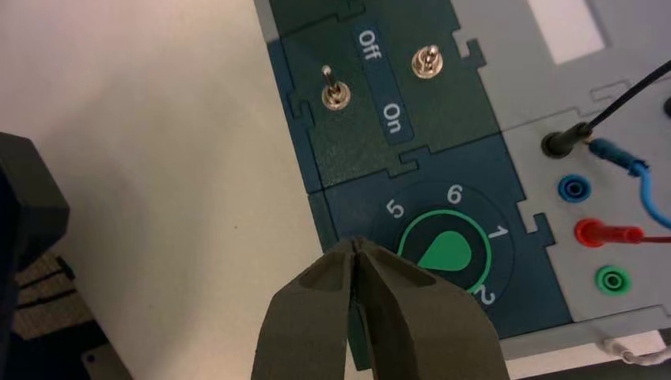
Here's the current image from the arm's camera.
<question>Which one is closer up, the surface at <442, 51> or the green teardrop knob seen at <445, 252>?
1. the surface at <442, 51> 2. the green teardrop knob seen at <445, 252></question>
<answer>2</answer>
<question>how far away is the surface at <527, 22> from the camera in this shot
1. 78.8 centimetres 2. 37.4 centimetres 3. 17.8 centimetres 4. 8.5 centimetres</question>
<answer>3</answer>
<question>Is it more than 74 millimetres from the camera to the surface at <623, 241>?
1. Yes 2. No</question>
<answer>1</answer>
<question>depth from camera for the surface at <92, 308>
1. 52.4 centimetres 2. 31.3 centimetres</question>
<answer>2</answer>
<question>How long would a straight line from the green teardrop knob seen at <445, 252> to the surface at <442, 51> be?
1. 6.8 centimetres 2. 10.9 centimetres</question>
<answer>2</answer>
